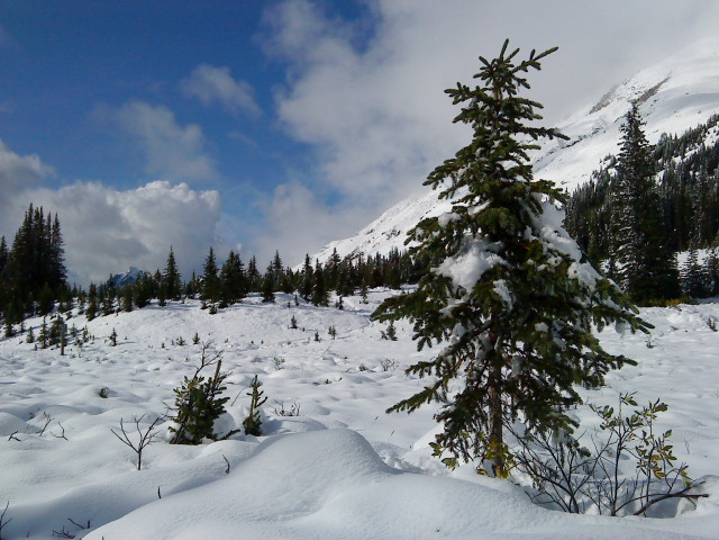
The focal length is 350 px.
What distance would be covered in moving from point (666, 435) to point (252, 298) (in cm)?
4054

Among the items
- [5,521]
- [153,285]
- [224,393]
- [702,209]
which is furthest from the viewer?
[702,209]

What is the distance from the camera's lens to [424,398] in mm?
3521

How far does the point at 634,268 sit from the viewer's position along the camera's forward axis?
22.8 metres

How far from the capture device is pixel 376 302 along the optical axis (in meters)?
41.2

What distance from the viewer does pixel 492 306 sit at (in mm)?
3203

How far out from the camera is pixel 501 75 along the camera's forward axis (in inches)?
150

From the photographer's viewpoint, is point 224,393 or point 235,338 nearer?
point 224,393

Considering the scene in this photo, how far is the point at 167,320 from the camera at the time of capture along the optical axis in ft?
96.4

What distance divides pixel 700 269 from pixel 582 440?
188 feet

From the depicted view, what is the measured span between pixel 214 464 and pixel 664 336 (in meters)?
14.7

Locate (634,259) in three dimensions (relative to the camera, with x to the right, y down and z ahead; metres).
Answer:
(18.05, -0.70, 22.75)

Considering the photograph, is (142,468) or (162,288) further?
(162,288)

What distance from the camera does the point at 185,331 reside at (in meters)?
26.6

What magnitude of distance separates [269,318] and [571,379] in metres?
28.4

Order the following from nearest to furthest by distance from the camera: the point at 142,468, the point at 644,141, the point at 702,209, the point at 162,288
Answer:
the point at 142,468 < the point at 644,141 < the point at 162,288 < the point at 702,209

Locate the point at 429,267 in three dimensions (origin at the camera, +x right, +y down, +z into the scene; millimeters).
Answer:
(781, -31, 3852)

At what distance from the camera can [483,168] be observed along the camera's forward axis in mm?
3564

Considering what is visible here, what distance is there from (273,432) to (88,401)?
377 cm

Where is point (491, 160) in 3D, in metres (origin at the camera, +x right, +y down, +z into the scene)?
(1.35, -1.12, 3.53)

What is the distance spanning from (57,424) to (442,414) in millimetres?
5267

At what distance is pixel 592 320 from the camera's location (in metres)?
3.37
